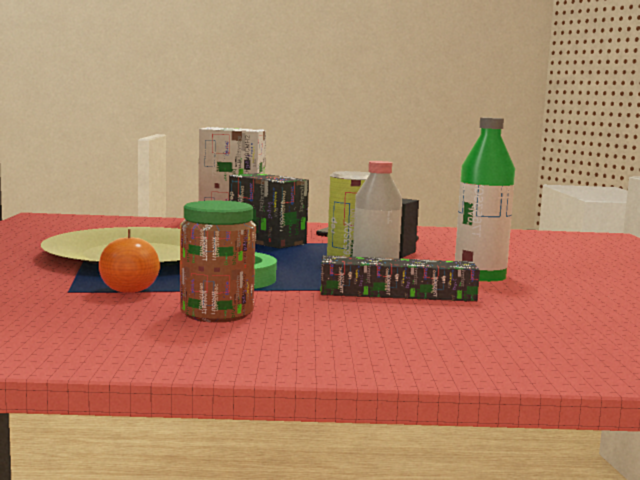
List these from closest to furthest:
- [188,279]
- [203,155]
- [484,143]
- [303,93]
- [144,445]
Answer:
1. [188,279]
2. [484,143]
3. [203,155]
4. [144,445]
5. [303,93]

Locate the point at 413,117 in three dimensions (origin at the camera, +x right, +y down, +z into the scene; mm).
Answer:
(510, -668, 4306)

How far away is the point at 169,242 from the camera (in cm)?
114.5

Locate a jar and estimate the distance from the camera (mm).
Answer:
[217, 261], 766 mm

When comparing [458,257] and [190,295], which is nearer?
[190,295]

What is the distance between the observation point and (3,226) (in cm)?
126.1

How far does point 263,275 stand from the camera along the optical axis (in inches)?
36.43

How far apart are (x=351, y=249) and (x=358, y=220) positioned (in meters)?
0.063

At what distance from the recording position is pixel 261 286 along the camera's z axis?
926mm

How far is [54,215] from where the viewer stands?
1386 millimetres

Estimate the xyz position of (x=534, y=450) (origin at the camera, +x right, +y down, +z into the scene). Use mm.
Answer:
(592, 581, 2178)

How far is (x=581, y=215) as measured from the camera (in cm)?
283.7

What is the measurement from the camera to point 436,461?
208.9 cm

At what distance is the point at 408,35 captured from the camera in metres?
4.193

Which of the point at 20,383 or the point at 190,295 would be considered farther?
the point at 190,295

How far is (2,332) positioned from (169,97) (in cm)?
295.0

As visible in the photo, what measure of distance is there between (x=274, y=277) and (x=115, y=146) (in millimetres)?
2696

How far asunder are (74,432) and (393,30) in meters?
2.760
